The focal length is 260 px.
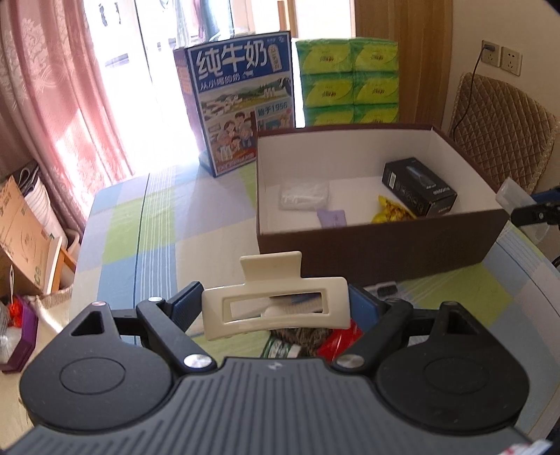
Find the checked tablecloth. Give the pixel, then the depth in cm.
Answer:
(158, 224), 45.3 cm

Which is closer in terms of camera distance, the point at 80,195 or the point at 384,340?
the point at 384,340

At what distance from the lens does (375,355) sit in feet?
0.204

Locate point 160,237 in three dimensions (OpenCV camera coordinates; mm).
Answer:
(-201, 25, 428)

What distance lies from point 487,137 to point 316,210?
77.1cm

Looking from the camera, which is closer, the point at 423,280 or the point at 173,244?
the point at 423,280

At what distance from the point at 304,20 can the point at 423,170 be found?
718mm

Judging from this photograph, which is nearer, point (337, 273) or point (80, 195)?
point (337, 273)

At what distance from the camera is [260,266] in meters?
0.144

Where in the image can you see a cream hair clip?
(277,308)

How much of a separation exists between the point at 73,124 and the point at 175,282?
131.1 cm

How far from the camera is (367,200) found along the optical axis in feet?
1.468

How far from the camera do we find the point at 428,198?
368mm

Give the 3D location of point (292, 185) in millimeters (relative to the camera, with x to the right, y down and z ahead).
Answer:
(31, -66, 455)

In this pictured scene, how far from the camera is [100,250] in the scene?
1.359 ft

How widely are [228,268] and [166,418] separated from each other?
337 mm

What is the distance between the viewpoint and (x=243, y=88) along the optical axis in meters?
0.460

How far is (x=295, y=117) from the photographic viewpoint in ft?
1.893

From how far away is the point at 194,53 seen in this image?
0.367 metres
